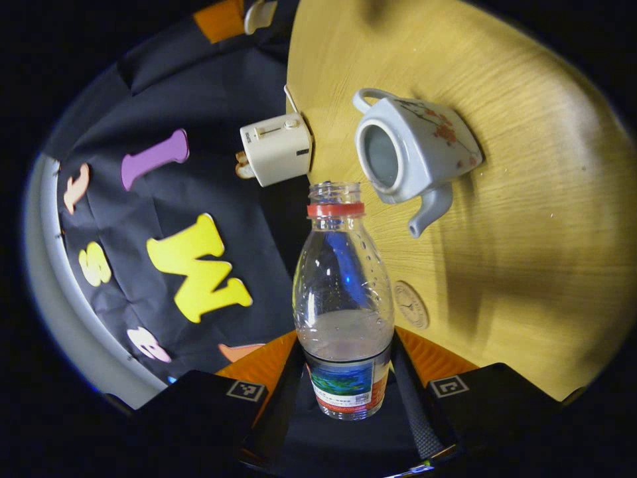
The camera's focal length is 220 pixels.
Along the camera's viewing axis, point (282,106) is 0.581m out.
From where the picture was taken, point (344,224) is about 0.100m away.
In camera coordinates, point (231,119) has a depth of 0.563m.
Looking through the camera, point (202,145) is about 0.569m away.
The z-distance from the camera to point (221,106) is 0.528m.
